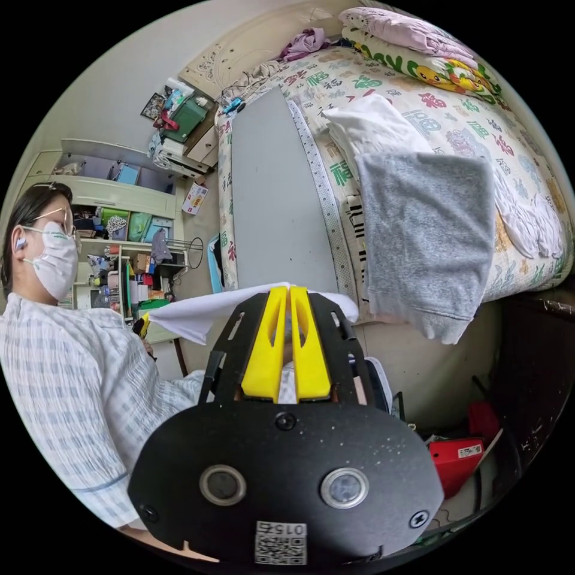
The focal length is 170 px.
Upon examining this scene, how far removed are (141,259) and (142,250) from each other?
12.5 cm

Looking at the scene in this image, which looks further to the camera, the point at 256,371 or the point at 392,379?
the point at 392,379

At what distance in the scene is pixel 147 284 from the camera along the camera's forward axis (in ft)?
6.120

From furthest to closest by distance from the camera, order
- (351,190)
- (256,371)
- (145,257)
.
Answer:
1. (145,257)
2. (351,190)
3. (256,371)

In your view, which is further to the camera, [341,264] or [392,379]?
[392,379]

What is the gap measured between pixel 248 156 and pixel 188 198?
1.472 m

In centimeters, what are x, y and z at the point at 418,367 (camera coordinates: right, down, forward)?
(72.8, 41.3, 72.6)

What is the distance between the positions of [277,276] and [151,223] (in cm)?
230.8

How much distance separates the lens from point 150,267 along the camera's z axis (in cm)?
169.9

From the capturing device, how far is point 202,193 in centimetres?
171.3

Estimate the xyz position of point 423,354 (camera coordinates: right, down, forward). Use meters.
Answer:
(0.736, 0.331, 0.713)

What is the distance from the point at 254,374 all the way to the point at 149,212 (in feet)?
8.699

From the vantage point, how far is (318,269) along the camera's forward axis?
55.4 cm

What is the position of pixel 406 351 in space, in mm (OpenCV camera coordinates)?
(651, 320, 762)

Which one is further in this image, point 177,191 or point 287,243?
point 177,191

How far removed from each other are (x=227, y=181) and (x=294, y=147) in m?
0.478

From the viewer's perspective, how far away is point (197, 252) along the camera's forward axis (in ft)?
6.095

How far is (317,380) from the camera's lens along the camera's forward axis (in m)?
0.062

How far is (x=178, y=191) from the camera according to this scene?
2.027m

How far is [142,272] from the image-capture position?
173.8cm

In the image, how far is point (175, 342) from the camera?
227.0 centimetres

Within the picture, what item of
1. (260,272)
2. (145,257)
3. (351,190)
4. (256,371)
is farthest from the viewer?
(145,257)

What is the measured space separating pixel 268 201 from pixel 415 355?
1.076 metres
